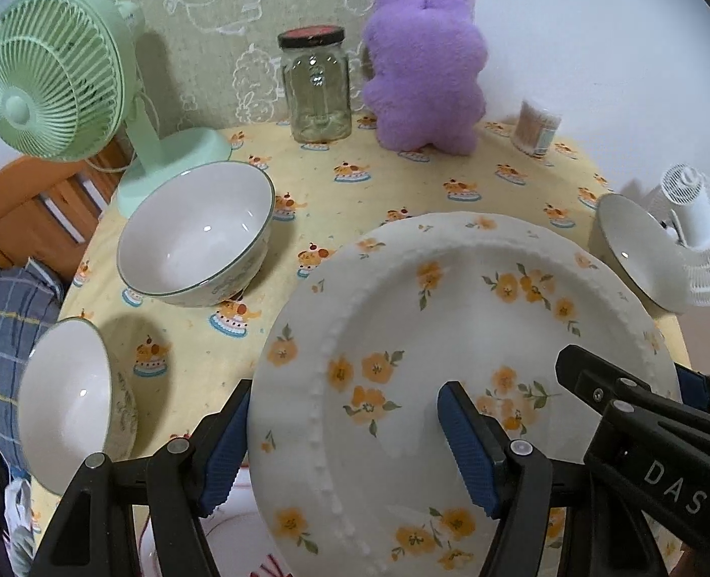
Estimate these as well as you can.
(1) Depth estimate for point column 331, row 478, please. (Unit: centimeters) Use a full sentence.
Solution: Point column 331, row 478 appears at a camera distance of 8.7 centimeters.
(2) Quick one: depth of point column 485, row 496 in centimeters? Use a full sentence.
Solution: In this image, the depth of point column 485, row 496 is roughly 6.6 centimeters.
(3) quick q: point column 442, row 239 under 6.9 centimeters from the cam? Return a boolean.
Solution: false
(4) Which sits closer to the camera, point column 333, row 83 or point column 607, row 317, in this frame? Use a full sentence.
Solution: Of point column 333, row 83 and point column 607, row 317, the camera is closer to point column 607, row 317.
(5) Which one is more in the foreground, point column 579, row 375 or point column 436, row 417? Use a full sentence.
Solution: Checking point column 579, row 375 against point column 436, row 417, the one with less depth is point column 579, row 375.
